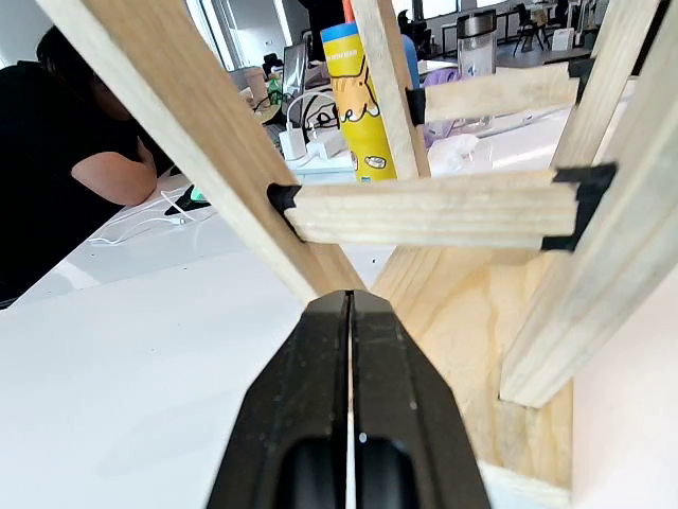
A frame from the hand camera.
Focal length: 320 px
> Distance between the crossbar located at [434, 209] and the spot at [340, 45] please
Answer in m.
I get 0.420 metres.
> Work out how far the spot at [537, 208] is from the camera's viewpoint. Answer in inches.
Looks like 3.4 inches.
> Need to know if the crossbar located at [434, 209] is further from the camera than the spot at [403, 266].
no
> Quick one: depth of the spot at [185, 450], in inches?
It's roughly 8.1 inches from the lens.
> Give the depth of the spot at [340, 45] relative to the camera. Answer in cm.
Looks like 41.2 centimetres.
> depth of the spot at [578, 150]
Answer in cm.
The depth is 21.1 centimetres.
